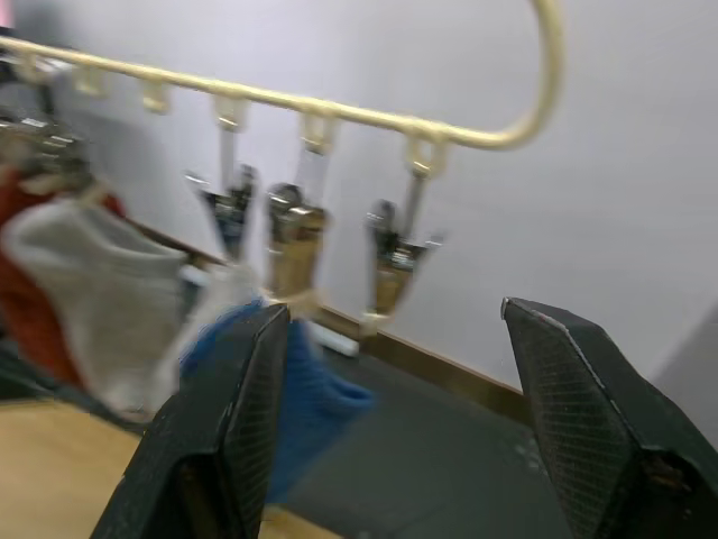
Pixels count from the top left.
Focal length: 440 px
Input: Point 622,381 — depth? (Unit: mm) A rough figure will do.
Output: From the lens, point 622,381 is about 67 millimetres away.
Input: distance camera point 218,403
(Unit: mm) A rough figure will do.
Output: Point 218,403 is at a depth of 65 millimetres.
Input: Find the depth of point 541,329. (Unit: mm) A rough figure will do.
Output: From the lens, point 541,329 is about 87 millimetres away.
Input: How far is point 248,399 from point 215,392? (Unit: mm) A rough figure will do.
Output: Point 215,392 lies at a distance from point 248,399 of about 5 millimetres.
